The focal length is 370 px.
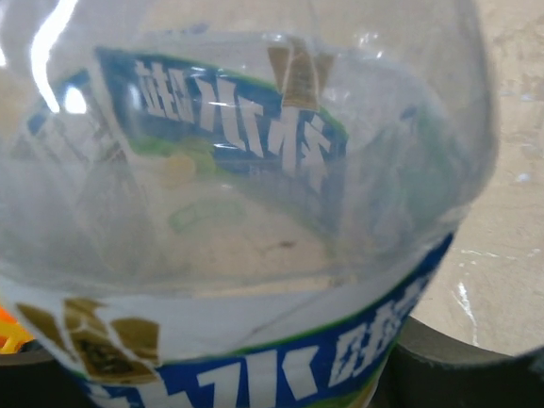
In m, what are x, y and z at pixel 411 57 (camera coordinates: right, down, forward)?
(0.118, -0.125, 0.311)

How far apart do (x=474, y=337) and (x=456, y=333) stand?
1.0 centimetres

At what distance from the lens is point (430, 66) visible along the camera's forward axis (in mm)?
307

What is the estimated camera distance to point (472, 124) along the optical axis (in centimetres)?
28.4

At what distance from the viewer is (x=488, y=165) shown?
0.274 meters

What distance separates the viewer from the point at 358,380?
0.067 metres

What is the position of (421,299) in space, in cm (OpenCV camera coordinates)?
(10.3, 6.5, 24.7)

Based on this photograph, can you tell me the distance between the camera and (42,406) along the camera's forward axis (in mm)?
64

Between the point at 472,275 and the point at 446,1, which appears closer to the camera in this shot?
the point at 472,275

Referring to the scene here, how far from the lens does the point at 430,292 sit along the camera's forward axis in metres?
0.246

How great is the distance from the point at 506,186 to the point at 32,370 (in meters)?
0.295

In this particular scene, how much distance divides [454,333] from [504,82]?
21.6 centimetres

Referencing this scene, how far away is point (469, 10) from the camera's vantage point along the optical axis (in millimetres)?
353

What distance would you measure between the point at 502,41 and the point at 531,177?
14.5 cm

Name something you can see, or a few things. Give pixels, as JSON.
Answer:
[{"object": "dark blue label", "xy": [255, 382]}]

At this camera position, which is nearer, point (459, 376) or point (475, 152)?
point (459, 376)

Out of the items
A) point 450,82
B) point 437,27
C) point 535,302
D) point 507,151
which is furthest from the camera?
point 437,27

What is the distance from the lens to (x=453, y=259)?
9.87 inches
